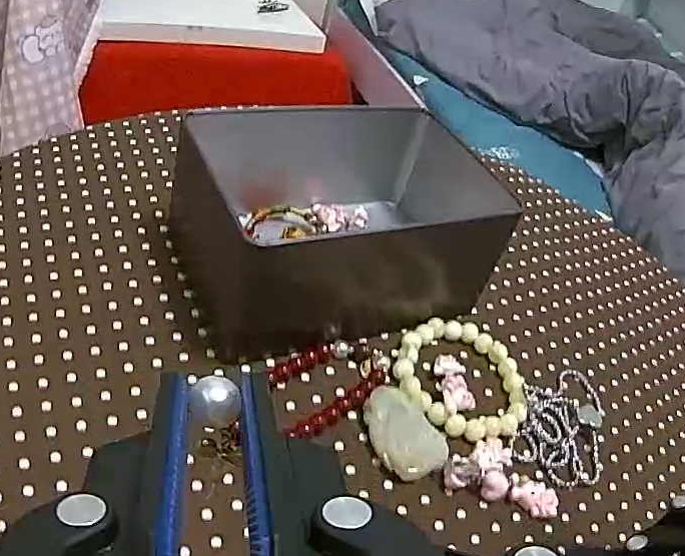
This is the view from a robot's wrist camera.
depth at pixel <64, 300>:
253 mm
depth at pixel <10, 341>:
229 mm
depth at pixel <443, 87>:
1308 mm
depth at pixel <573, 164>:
1206 mm
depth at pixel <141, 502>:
81 mm
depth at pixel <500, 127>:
1219 mm
